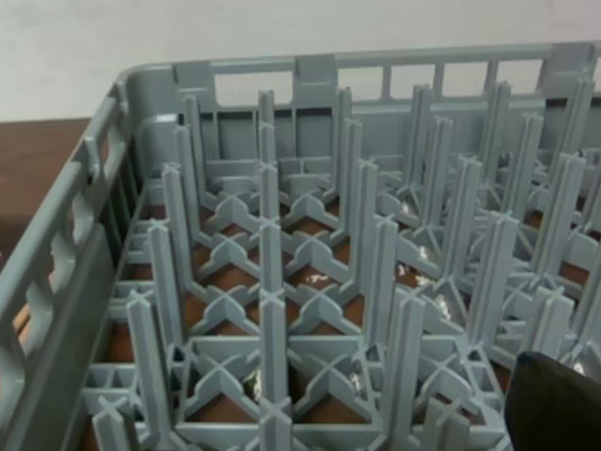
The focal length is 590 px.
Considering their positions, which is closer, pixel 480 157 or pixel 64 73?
pixel 480 157

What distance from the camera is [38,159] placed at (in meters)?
0.524

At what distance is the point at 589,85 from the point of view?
0.447 m

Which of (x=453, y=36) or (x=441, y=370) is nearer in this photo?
(x=441, y=370)

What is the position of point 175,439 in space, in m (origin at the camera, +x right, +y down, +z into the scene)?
(-0.015, 0.025, 0.068)

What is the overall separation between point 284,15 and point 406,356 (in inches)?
16.10

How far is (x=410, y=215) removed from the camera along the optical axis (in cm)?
41.8

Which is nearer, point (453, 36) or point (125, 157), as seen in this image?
point (125, 157)

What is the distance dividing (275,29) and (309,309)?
1.104ft

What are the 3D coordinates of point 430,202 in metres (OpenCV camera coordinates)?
(0.084, -0.016, 0.408)

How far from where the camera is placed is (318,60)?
451 mm

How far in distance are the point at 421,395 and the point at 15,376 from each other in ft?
0.600

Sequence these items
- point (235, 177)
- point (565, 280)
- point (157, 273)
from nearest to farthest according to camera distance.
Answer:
point (157, 273) < point (565, 280) < point (235, 177)

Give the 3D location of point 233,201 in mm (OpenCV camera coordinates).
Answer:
(-49, -18, 420)

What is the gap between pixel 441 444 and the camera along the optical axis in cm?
19.7

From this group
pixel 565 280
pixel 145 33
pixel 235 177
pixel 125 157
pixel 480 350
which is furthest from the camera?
pixel 145 33

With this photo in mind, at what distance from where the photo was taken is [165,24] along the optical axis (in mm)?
556

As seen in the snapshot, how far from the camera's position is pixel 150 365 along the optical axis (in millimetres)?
247

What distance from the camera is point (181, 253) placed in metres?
0.344

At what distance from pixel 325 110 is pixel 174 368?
250 mm

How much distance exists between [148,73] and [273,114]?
0.344ft

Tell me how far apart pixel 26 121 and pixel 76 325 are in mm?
396

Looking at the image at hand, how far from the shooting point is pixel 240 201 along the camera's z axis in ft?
1.398
